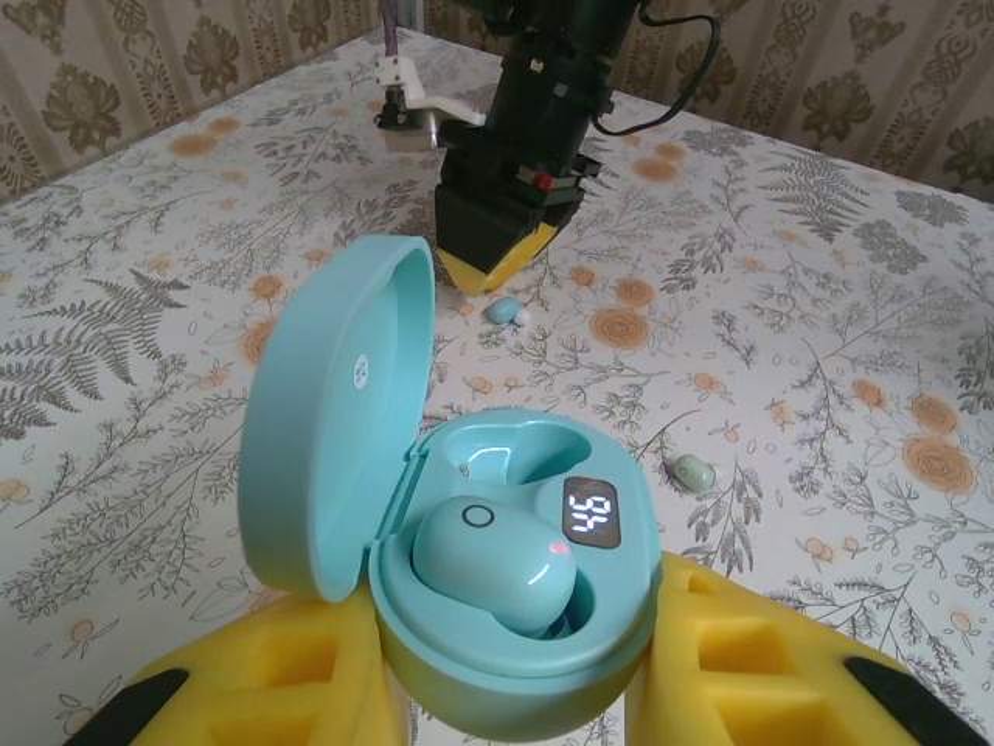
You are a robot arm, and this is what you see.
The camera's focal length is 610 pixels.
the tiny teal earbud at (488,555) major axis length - 2.0 centimetres
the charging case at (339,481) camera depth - 8.3 centimetres
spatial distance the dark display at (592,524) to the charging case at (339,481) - 3.6 centimetres
